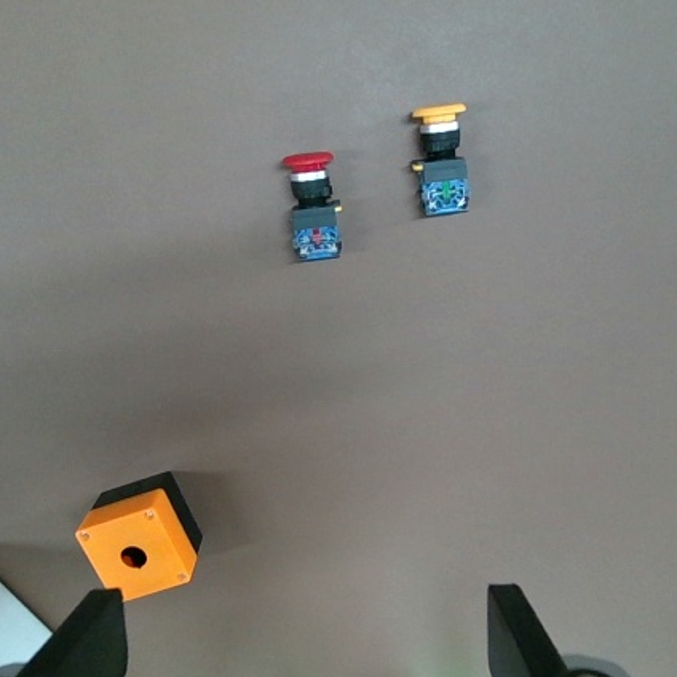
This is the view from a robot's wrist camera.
<question>Work out how far left or right the orange box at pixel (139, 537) is from the claw. Use centimeters. A rough figure will do.</question>
<answer>16 left</answer>
<question>Estimate how much forward motion is left before the fingertips draw even with the orange box. Use centimeters. A rough figure will do.</question>
<answer>33</answer>
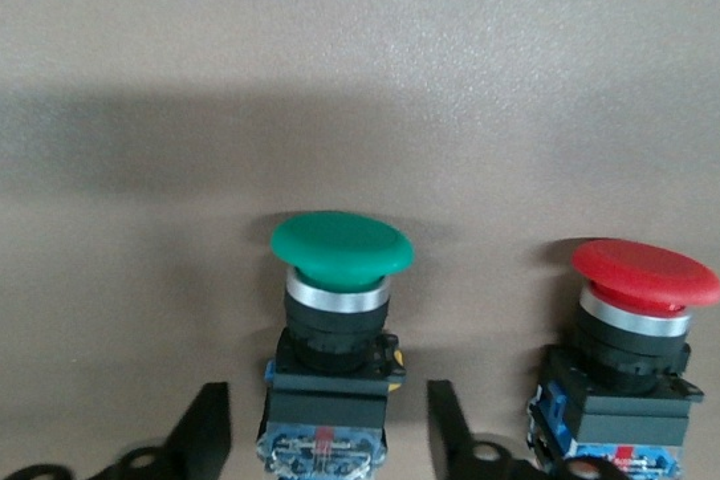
<question>Work out how far left or right the red-capped button at pixel (639, 277) is from the claw. Use centimeters. A rough figure will do.</question>
<answer>8 right</answer>
